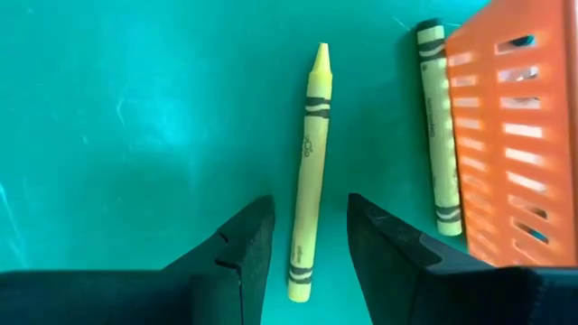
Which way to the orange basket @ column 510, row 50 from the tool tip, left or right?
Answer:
right
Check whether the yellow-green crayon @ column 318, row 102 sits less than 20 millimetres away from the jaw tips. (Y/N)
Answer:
N.
